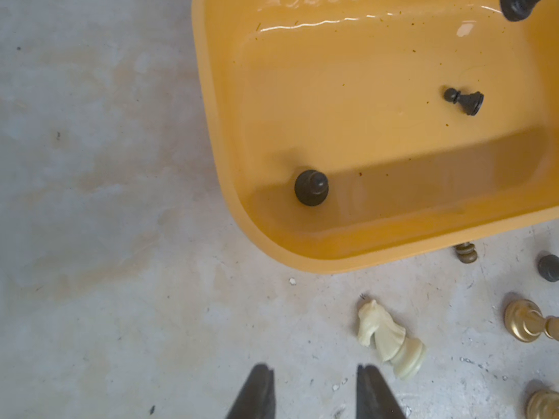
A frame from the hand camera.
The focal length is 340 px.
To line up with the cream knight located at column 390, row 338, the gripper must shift right.
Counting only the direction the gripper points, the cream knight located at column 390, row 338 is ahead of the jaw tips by eight centimetres.
